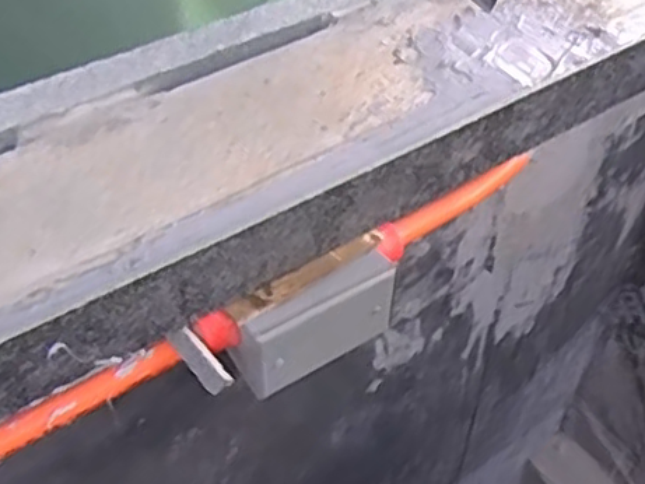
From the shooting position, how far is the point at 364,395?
82.1 cm

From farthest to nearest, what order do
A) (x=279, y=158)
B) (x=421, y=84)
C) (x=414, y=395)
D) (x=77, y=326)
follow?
1. (x=414, y=395)
2. (x=421, y=84)
3. (x=279, y=158)
4. (x=77, y=326)

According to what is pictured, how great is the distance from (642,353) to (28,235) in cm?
86.2

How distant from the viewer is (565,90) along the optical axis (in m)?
0.630

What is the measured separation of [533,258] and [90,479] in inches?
19.16

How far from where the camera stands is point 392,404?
0.877 meters

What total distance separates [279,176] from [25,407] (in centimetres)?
21.8

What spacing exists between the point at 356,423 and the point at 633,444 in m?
0.578

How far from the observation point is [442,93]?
631mm

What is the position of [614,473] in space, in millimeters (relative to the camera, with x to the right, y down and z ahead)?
(471, 373, 1307)

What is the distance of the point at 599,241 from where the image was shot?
3.082 feet

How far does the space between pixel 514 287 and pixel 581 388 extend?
1.476 ft

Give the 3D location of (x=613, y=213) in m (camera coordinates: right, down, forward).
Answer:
(0.326, -0.032, 0.910)

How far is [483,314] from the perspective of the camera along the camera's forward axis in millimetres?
875

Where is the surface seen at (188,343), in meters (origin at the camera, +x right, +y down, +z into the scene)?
(-0.087, 0.066, 0.533)

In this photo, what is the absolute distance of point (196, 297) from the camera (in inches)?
20.61

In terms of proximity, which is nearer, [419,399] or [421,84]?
[421,84]

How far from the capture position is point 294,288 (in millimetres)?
561

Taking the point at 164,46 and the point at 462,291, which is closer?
the point at 164,46

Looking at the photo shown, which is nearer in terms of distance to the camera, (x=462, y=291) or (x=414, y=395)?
(x=462, y=291)

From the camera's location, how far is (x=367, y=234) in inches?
23.44

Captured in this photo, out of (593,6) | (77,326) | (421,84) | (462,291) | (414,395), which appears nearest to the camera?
(77,326)

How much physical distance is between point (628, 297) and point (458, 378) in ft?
0.968
